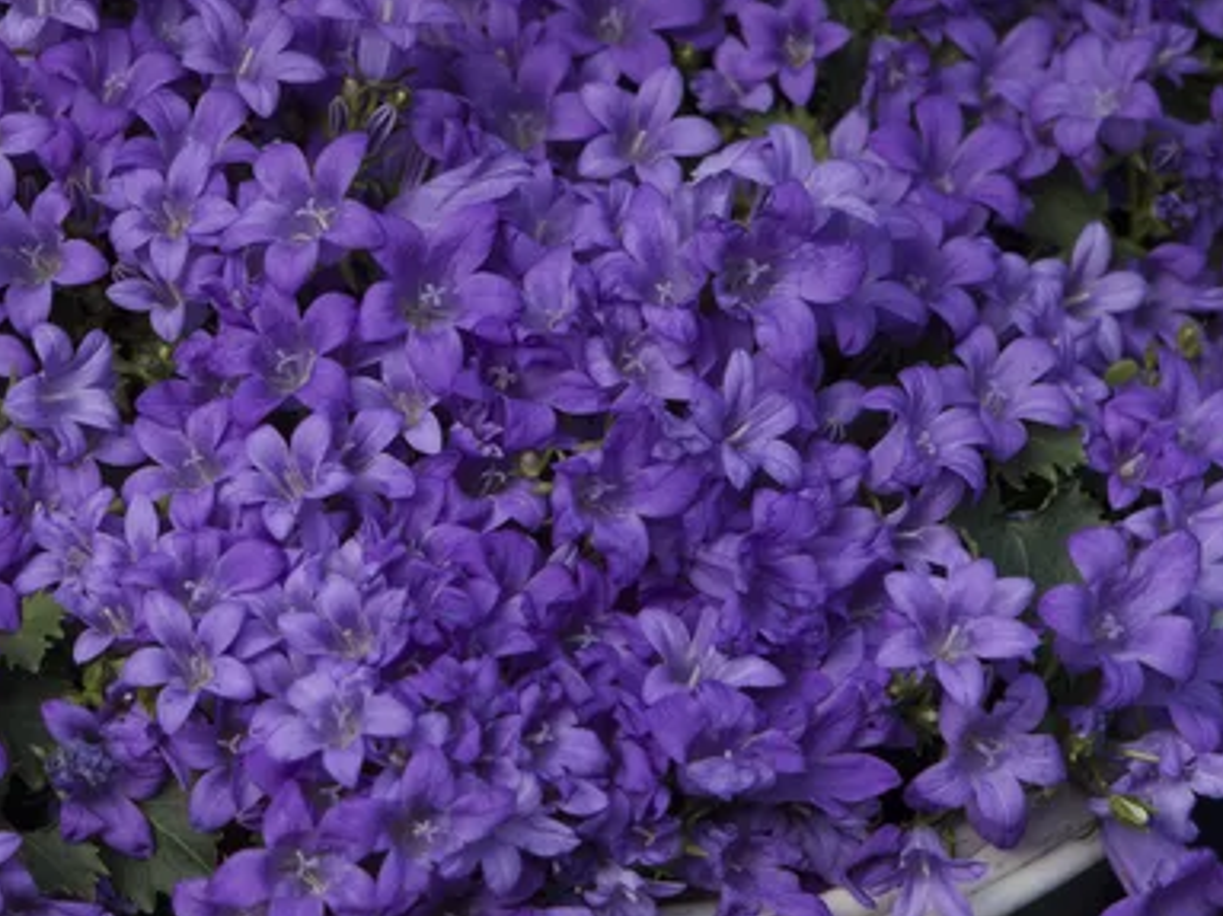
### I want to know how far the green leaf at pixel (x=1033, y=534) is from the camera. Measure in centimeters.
75

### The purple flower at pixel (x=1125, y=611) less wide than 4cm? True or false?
true

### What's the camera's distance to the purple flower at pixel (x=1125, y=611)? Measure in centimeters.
72

